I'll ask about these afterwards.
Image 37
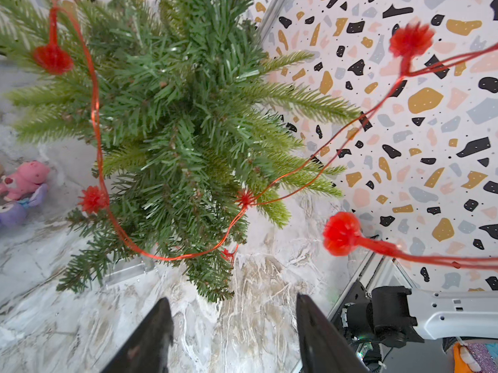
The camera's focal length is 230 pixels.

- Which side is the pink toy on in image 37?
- left
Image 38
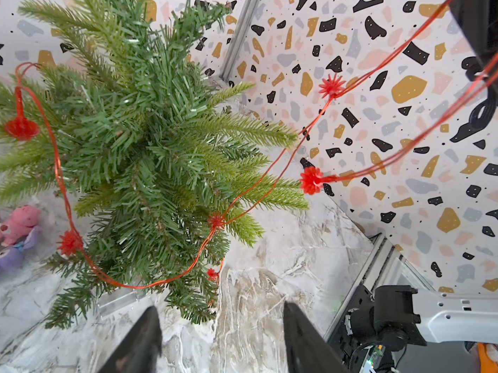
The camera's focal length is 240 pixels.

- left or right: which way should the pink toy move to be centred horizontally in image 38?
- right
